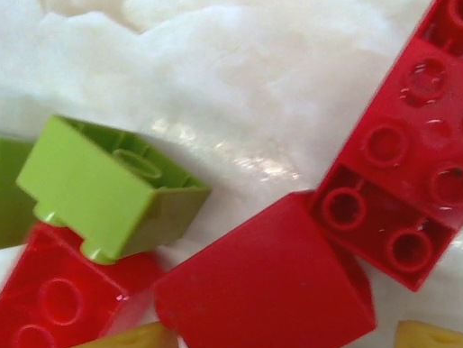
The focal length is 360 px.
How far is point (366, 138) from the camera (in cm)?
7.3
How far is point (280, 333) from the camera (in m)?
0.080
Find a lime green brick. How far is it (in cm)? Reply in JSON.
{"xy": [114, 187], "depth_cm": 7.7}
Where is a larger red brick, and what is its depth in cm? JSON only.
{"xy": [438, 130], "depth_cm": 7.1}
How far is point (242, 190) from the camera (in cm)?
10.5
